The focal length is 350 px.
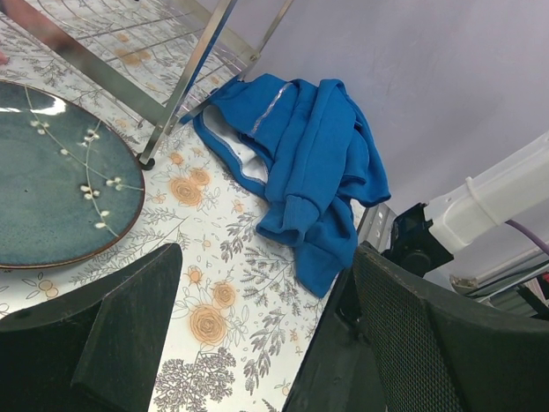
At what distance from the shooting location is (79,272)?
11.54 inches

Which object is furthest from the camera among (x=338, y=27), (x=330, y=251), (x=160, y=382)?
(x=338, y=27)

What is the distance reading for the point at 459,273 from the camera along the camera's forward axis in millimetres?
774

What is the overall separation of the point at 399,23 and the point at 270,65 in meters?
0.259

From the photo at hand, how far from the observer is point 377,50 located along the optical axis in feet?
2.137

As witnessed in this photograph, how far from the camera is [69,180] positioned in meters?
0.331

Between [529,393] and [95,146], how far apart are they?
0.401 meters

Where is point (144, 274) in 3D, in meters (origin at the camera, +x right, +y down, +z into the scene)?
(-0.040, 0.021, 0.106)

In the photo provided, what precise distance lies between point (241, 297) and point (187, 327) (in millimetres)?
77

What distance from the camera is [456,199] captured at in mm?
424

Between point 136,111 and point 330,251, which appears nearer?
point 136,111

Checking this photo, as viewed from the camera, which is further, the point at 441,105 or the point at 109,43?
the point at 441,105

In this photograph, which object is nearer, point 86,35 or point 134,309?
point 134,309

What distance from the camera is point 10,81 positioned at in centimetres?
37.1

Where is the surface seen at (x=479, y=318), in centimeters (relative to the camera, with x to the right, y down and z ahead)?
(4.2, 2.3, 7.1)

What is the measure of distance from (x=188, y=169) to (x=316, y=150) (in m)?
0.200

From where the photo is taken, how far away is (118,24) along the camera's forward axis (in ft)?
1.906

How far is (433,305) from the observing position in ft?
0.269

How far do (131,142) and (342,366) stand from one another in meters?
0.376

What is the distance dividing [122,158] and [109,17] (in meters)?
0.357

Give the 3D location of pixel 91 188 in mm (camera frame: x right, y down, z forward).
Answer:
(-183, -18, 339)

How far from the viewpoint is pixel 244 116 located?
0.549 m

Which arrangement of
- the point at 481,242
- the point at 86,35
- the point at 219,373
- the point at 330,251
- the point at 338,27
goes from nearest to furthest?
the point at 219,373
the point at 330,251
the point at 86,35
the point at 338,27
the point at 481,242
